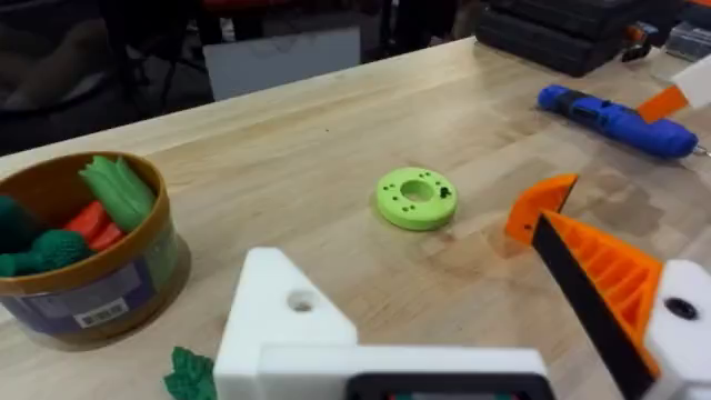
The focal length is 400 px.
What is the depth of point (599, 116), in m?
0.564
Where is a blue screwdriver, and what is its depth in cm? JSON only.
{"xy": [660, 138], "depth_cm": 51.9}
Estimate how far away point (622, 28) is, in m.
0.723
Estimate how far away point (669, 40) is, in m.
0.683
